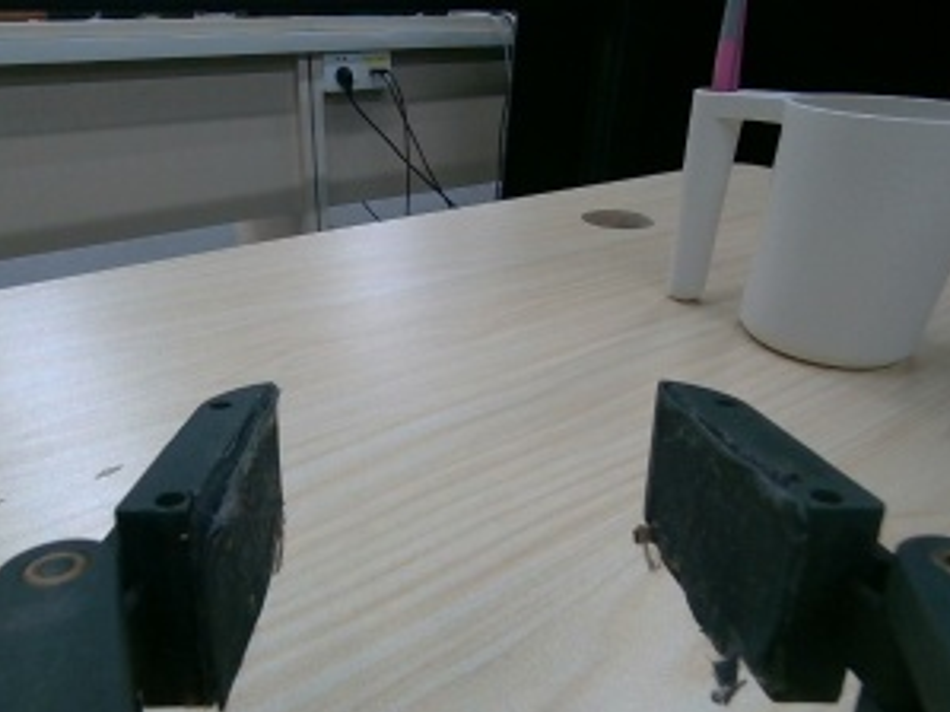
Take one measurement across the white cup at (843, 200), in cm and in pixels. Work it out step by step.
True size ≈ 11.8 cm
Edges: (823, 364), (857, 96)
Size in the image = √((857 − 823)² + (364 − 96)²) = 270 px
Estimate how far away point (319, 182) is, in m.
1.590
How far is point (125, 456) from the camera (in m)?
0.229
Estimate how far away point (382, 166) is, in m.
1.652
